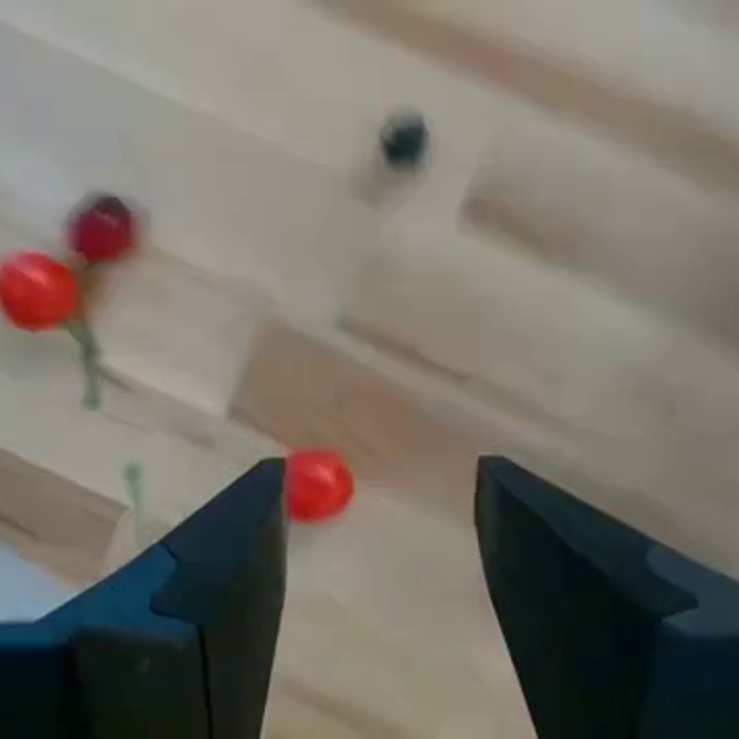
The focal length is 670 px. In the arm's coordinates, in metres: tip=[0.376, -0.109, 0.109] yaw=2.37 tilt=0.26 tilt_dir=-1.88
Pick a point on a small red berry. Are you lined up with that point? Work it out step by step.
Small red berry: at (315, 487)
Where the gripper would land: (395, 385)
Gap right in the picture ≈ -0.024 m
Gap up in the picture ≈ -0.029 m
Picture right, in the arm's axes = (cos(yaw), sin(yaw)) = (cos(2.37), sin(2.37)) = (-0.717, 0.697)
Picture up, in the arm's axes = (-sin(yaw), cos(yaw)) = (-0.697, -0.717)
Move = gap right × picture right + gap up × picture up = -0.024 × (-0.717, 0.697) + (-0.029) × (-0.697, -0.717) = (0.037, 0.004) m
Target = tip + move = (0.376, -0.109) + (0.037, 0.004) = (0.413, -0.105) m
Distance to move = √(0.037² + 0.004²) = 0.037 m
Lined up (within 0.02 m)? 0.037 ≥ 0.02, so no
